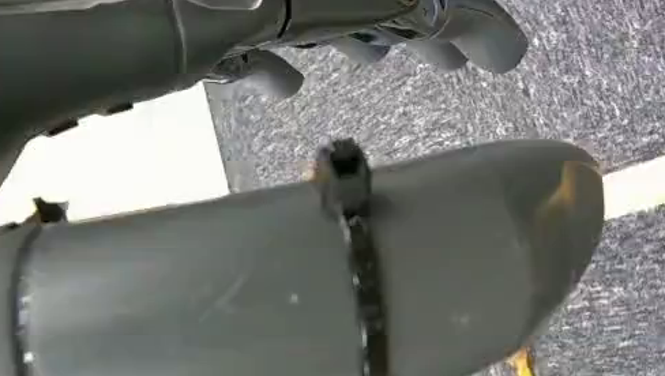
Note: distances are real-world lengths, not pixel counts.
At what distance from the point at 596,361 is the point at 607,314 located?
5.6 centimetres

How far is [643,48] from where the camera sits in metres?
0.52

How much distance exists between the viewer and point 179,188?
1.01m

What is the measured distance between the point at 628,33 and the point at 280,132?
55.3 cm

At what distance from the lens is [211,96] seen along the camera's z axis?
42.79 inches

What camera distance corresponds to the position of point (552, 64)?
59.1 cm

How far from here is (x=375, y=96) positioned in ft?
2.58

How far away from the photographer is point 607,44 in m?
0.55

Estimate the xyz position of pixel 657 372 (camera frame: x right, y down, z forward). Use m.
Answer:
(0.316, 0.180, 0.538)

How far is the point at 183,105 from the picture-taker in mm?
1084

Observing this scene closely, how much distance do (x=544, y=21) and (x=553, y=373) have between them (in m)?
0.38

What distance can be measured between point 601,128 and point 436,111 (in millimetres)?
208

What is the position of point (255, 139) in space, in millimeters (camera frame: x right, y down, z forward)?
(-128, -81, 1003)

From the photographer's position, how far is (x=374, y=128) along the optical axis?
79.4 centimetres

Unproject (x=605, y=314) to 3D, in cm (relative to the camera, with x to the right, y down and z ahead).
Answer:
(27.9, 12.9, 57.3)

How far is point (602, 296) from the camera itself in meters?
0.57
